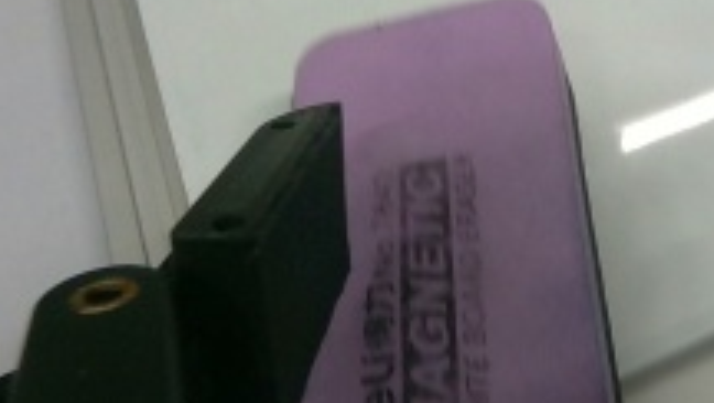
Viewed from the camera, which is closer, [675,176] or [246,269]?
[246,269]

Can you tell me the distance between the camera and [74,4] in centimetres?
19.6

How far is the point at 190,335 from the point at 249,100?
0.354ft

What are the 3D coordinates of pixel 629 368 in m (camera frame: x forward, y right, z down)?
(0.138, 0.054, 0.033)

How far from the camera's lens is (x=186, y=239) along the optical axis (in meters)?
0.071

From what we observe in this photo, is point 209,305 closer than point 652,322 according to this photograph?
Yes

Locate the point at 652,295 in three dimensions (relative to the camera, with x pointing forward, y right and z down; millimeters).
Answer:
(142, 61, 20)

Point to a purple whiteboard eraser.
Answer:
[474, 232]

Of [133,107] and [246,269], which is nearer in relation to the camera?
[246,269]

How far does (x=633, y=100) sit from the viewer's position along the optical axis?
0.158m

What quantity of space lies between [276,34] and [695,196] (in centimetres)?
10.8

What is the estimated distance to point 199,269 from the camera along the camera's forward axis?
72mm

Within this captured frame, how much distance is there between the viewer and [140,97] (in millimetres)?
180

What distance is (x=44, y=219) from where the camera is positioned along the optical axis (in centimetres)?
17.7

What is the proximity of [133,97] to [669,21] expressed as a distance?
13.1cm

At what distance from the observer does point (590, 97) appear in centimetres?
16.1

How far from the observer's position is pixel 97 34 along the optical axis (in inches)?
7.50
